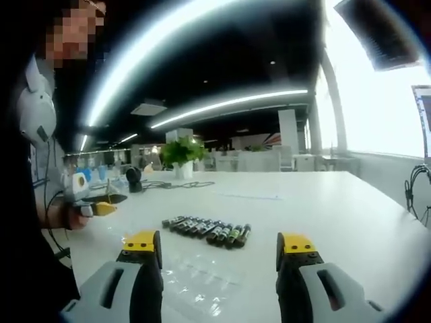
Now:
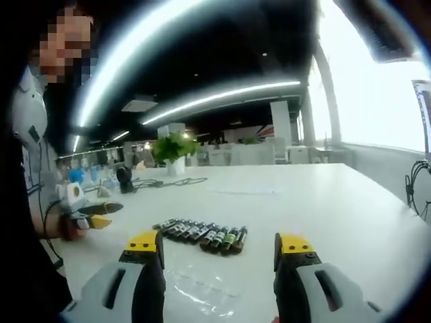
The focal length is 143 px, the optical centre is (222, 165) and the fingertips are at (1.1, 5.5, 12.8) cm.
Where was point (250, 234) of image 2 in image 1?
[253, 231]
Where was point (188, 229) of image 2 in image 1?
[195, 225]
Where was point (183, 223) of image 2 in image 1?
[191, 220]
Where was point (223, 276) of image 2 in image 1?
[226, 266]
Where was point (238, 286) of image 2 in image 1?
[240, 275]
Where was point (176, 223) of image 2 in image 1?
[184, 219]
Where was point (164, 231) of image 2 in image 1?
[173, 226]
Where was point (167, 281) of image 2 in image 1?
[173, 269]
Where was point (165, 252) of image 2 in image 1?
[164, 250]
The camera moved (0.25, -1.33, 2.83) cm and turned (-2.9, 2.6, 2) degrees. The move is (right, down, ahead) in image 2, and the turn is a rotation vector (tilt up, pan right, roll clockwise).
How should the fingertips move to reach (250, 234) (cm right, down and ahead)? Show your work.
In image 1: (253, 231)
Lens distortion: small
Without the rotation = (253, 231) rotated by (2.9, -2.6, -2) degrees = (248, 221)
Parallax in y = 221 − 234 = -13 px
Pixels from centre = 221 − 165 = 56 px
Depth = (focal length × move down − pixels from centre × move ahead) / parallax = (143 × (-1.33) − 56 × 2.83) / (-13) = (-190.19 − 158.48) / (-13) = -348.67 / (-13) = 26.8 cm
Right of the camera ≈ 5.7 cm
Down from the camera ≈ 14.4 cm
From the fingertips = (right, down, depth) − fingertips = (5.7, 14.4, 26.8) − (1.1, 5.5, 12.8) = (4.6, 8.9, 14.0) cm
Between the fingers? no
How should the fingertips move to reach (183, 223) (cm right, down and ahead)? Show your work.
In image 1: (191, 220)
Lens distortion: small
Without the rotation = (191, 220) rotated by (2.9, -2.6, -2) degrees = (187, 214)
Parallax in y = 214 − 223 = -9 px, too small to triangulate
Estimated depth ≈ 29.8 cm
Right of the camera ≈ -9.0 cm
Down from the camera ≈ 13.4 cm
From the fingertips = (right, down, depth) − fingertips = (-9.0, 13.4, 29.8) − (1.1, 5.5, 12.8) = (-10.1, 7.9, 17.0) cm
Between the fingers? no
